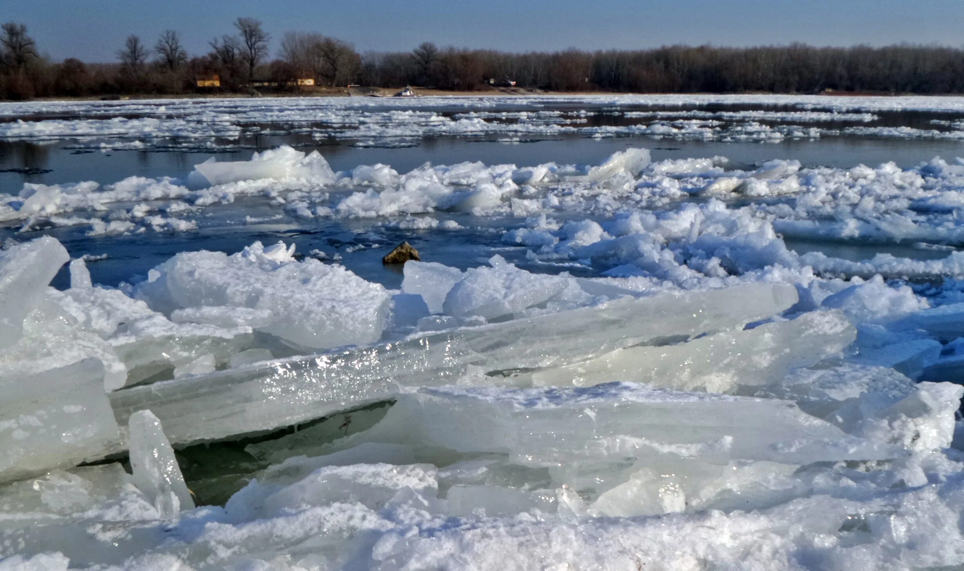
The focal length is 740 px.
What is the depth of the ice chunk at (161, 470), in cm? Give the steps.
Edges: (132, 414), (172, 517)
Real size ~ 26.6 cm
Apparent size = sqrt((172 - 132)**2 + (517 - 414)**2) = 110 px
Distance from the camera = focal length * real size / apparent size = 740 * 26.6 / 110 = 178.9 cm
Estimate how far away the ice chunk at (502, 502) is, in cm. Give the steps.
Edges: (446, 499), (557, 502)
Real size ~ 25.8 cm
Apparent size = sqrt((557 - 446)**2 + (502 - 499)**2) = 111 px
Distance from the camera = focal length * real size / apparent size = 740 * 25.8 / 111 = 172.0 cm
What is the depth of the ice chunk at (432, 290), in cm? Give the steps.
Edges: (403, 276), (463, 276)
Real size ~ 25.8 cm
Apparent size = 463 - 403 = 60 px
Distance from the camera = focal length * real size / apparent size = 740 * 25.8 / 60 = 318.2 cm
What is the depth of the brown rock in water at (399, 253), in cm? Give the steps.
Edges: (382, 259), (418, 253)
Real size ~ 27.0 cm
Apparent size = sqrt((418 - 382)**2 + (259 - 253)**2) = 36 px
Distance from the camera = focal length * real size / apparent size = 740 * 27.0 / 36 = 555.0 cm
